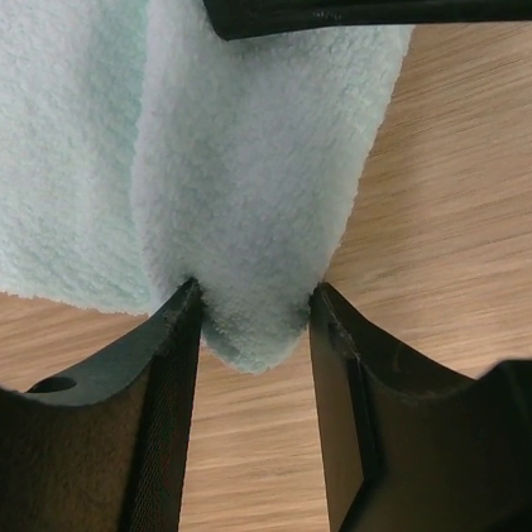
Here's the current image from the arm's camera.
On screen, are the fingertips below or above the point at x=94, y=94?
Below.
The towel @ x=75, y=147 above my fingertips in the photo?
Yes.
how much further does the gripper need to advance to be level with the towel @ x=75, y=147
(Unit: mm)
9mm.
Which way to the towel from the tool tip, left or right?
Left.
